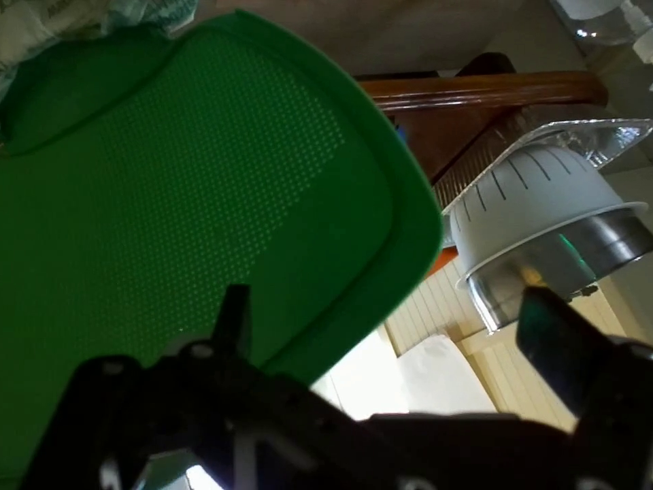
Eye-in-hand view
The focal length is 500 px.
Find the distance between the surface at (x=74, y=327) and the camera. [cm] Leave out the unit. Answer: 21.1
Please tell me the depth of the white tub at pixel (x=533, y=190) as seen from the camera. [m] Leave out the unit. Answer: 0.650
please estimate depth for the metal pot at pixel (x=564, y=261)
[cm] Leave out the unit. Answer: 64.2
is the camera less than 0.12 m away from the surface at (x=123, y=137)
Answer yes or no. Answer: no
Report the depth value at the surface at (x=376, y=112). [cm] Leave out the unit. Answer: 18.0
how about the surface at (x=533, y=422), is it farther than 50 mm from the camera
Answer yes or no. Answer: yes
